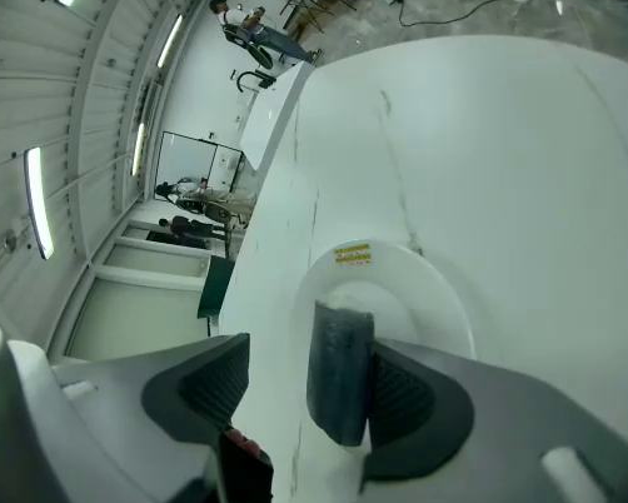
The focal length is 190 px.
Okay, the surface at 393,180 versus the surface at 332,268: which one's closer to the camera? the surface at 393,180
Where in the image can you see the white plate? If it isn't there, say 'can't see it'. 439,293
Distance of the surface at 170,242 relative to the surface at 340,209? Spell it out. five hundred twenty-nine centimetres
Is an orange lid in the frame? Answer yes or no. no
